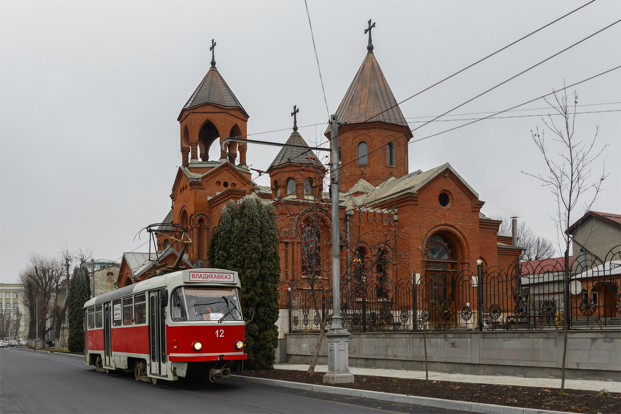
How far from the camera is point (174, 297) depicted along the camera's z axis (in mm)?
13172

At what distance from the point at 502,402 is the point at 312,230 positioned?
9274 millimetres

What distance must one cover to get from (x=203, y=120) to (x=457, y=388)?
24.2m

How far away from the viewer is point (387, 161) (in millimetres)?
34938

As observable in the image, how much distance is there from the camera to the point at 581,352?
12016mm

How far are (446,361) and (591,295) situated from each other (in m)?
4.29

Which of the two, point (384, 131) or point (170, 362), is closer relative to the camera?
point (170, 362)

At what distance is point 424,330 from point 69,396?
8019 millimetres

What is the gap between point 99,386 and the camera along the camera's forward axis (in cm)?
1455

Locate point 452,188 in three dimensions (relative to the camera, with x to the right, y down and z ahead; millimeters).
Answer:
(7156, -951, 28922)

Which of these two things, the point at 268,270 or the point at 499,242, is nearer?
the point at 268,270

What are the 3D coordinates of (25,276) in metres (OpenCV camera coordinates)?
(-32.41, 7.86, 65.31)

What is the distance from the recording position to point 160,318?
13516 mm

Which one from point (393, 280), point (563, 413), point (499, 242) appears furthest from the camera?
point (499, 242)

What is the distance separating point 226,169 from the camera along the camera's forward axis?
31266 mm

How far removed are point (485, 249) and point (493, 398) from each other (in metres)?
21.1

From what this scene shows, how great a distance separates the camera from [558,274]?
12.8m

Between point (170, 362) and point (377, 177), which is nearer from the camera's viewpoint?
point (170, 362)

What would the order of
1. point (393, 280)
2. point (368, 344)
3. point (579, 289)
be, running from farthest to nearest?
point (393, 280) → point (368, 344) → point (579, 289)

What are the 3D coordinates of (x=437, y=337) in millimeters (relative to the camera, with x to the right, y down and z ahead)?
(3500, 3600, 15883)

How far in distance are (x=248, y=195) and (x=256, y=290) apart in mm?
3454

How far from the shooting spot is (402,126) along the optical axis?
35281 mm

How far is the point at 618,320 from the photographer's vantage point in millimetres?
12516
